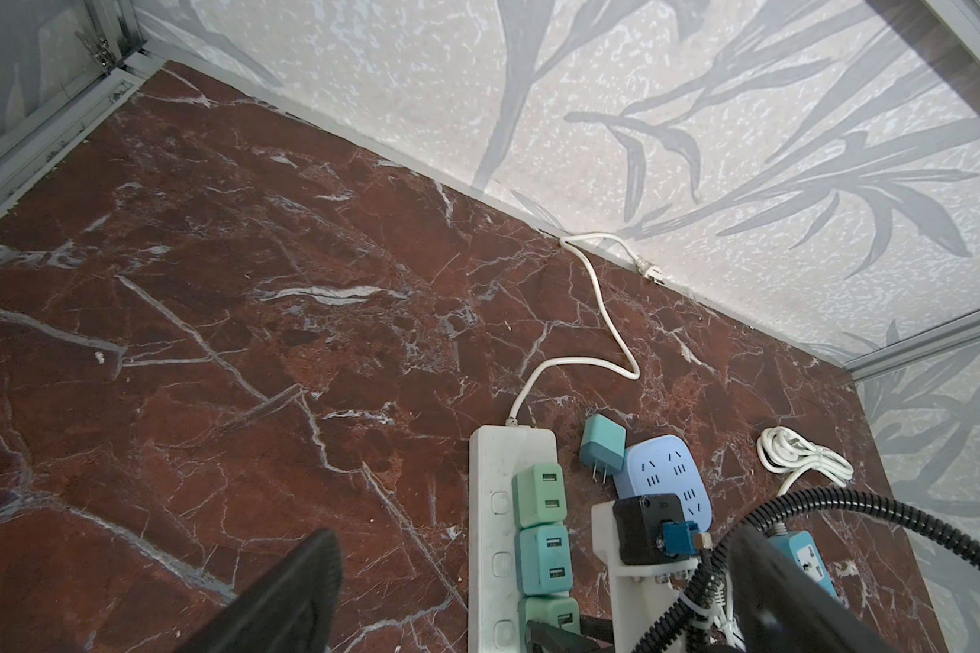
<question>Which is safer from a crop that removes the bottom part of the photo, the teal charger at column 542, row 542 or the teal plug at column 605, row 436?</question>
<answer>the teal plug</answer>
<question>If rows were numbered upward starting from the bottom edge, which of the teal charger or the teal plug would be in a lower-numbered row?</question>
<answer>the teal charger</answer>
<question>Starting at the camera, which would the arm touch after the longer straight move, the teal charger or the teal plug?</question>
<answer>the teal plug</answer>
